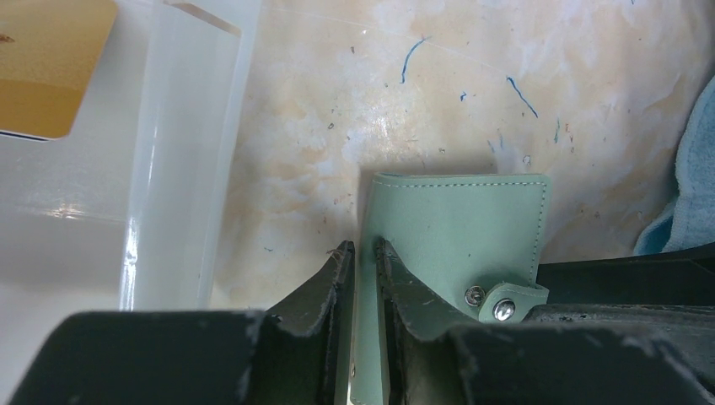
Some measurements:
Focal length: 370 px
The light blue towel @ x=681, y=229 sits 16.0 centimeters from the gripper's fingertips.
